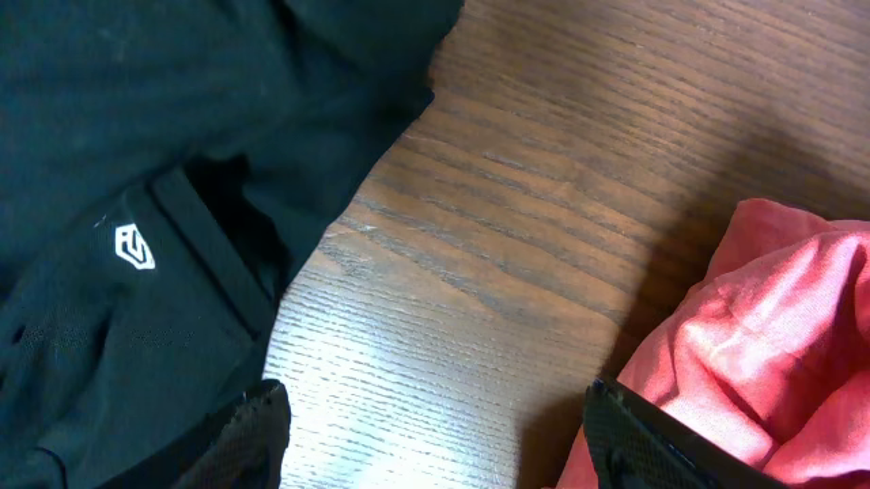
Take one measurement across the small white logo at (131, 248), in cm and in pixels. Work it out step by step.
Physical size ≈ 1.7 cm
Edge pixels: (121, 227), (141, 269)
Apparent size = sqrt((141 - 121)^2 + (269 - 227)^2) = 47 px
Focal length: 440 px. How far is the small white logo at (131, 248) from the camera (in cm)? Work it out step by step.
Distance from the camera = focal length * physical size / apparent size = 440 * 1.7 / 47 = 15.9 cm
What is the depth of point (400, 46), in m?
0.18
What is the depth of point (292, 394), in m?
0.21
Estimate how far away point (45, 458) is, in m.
0.19
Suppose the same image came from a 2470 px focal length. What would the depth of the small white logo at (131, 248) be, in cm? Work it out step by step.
Distance from the camera = focal length * physical size / apparent size = 2470 * 1.7 / 47 = 89.3 cm
